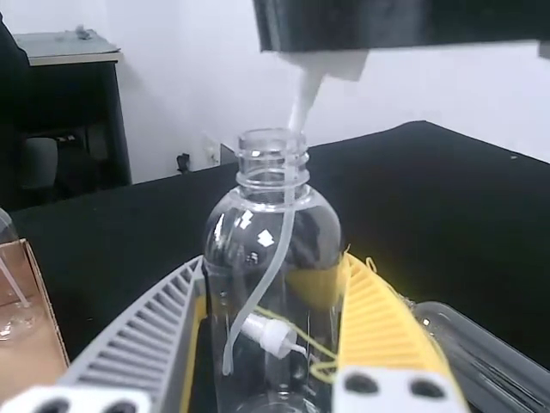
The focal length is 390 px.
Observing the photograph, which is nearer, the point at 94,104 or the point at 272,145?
the point at 272,145

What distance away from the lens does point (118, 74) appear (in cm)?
163.3

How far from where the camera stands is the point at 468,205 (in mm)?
504

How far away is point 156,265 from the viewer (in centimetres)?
36.8

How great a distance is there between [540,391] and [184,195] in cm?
39.6

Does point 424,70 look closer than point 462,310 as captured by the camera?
No

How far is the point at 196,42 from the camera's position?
1.460m

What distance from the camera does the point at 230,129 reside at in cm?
145.2

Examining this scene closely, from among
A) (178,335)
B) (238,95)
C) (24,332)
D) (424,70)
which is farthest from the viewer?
(238,95)

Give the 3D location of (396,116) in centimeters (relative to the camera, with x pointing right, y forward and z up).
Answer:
(28.6, 85.2, 18.2)

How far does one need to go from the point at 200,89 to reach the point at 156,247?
4.054ft

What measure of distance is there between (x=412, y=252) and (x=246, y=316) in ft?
1.086

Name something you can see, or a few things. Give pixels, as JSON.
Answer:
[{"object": "clear bottle", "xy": [271, 249]}]

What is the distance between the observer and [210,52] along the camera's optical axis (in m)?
1.412

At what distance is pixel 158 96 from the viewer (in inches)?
67.03

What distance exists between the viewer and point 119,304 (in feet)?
1.050

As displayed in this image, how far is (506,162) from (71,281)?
0.658m

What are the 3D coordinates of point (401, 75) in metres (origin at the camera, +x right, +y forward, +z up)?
(0.285, 0.815, 0.260)
